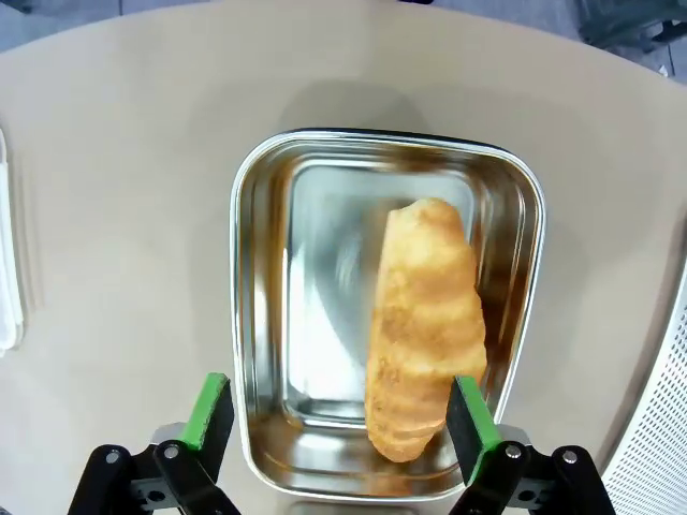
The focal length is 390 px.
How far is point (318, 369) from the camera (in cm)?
22.6
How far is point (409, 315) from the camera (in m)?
0.159
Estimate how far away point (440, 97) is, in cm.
18.0
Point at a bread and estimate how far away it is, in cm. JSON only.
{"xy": [427, 321], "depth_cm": 15.7}
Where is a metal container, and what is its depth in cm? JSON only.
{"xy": [316, 192], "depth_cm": 19.3}
